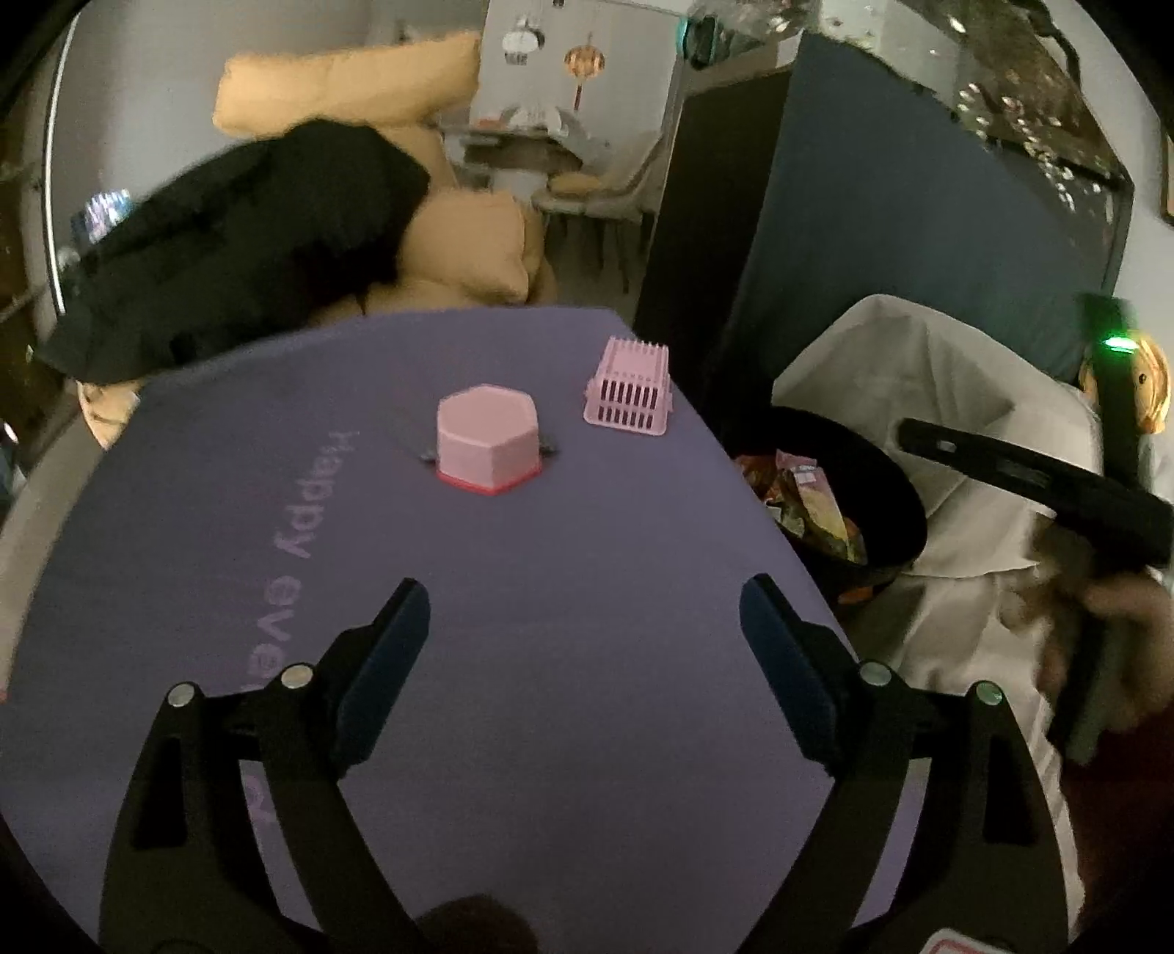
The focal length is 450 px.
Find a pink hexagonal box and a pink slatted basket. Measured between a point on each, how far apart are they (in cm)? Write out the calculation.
Pink hexagonal box: pixel (489, 441), depth ≈ 24.0 cm
Pink slatted basket: pixel (632, 393), depth ≈ 30.1 cm
Difference across the image ≈ 9.1 cm
Depth difference = 30.1 - 24.0 = 6.1 cm
Total distance = √(difference across the image² + depth difference²) = √(9.1² + 6.1²) = 11.0 cm
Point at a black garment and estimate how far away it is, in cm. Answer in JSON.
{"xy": [243, 243], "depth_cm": 38.3}
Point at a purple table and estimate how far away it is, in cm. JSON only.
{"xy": [514, 661], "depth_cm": 17.9}
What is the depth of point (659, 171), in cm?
199.1
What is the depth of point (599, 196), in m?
1.846
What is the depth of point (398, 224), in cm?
56.7
